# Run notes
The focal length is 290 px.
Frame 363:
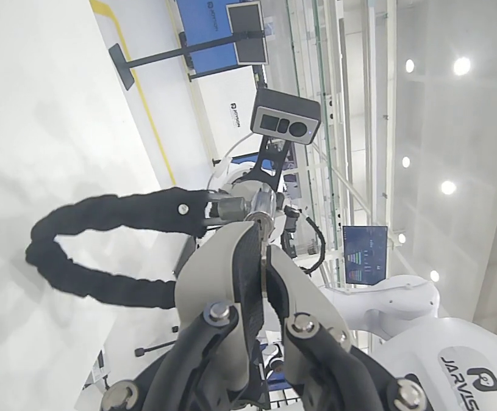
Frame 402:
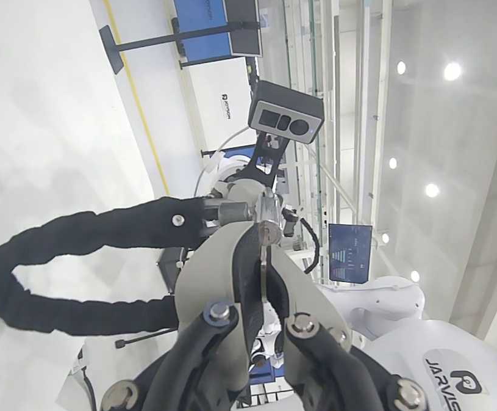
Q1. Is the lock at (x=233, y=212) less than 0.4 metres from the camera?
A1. yes

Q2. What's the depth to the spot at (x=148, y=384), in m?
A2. 0.07

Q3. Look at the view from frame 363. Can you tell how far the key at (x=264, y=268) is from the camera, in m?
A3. 0.12

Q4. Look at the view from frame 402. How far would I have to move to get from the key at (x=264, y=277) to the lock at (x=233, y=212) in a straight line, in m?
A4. 0.08

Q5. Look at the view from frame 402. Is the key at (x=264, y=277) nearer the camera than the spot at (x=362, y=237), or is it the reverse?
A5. key at (x=264, y=277)

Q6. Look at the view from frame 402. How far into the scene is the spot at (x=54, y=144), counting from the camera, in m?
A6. 0.39

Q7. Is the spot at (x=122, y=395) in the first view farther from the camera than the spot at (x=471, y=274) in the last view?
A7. no

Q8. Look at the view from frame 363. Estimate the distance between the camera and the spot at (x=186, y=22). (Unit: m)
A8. 3.35

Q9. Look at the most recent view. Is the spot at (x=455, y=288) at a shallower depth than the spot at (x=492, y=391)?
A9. no

